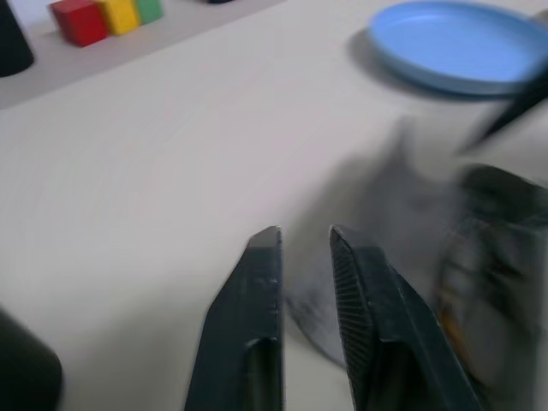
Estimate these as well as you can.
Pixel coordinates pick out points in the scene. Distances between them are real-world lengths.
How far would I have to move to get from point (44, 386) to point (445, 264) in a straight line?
~8.3 in
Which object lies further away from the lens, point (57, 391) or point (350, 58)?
Point (350, 58)
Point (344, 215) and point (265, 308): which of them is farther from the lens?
Point (344, 215)
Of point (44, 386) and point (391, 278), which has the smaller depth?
Point (391, 278)
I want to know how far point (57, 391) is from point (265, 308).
~6.1 in
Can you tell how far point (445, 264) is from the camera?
~7.5 in
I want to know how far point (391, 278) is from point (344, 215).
~5.9 in
